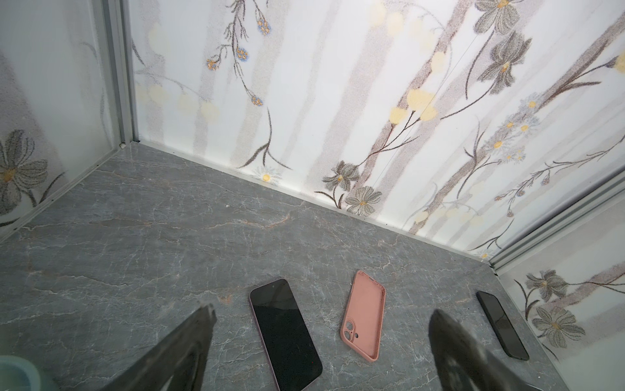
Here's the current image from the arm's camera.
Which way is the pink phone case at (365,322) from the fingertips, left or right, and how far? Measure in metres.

Should be 0.090 m to the right.

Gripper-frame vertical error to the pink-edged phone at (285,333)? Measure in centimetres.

It's 24.5 cm down.

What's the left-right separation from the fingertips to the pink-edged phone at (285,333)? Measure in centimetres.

5.0 cm to the left, roughly.

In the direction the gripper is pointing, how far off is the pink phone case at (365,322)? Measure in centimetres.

The pink phone case at (365,322): 20.6 cm.

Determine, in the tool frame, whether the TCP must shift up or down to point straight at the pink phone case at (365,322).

The gripper should go down.

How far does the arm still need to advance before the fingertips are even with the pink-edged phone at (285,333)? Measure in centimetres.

15.0 cm in the pointing direction.

